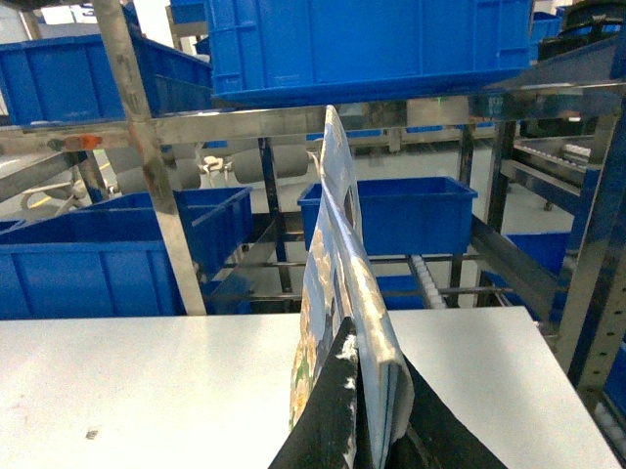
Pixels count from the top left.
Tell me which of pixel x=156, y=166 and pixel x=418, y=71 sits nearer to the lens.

pixel x=418, y=71

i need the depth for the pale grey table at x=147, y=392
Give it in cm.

56.3

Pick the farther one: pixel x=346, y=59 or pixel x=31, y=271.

pixel x=31, y=271

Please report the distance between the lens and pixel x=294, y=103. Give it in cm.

54.2

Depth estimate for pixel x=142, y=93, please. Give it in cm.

52.1

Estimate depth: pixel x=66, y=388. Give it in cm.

58.1

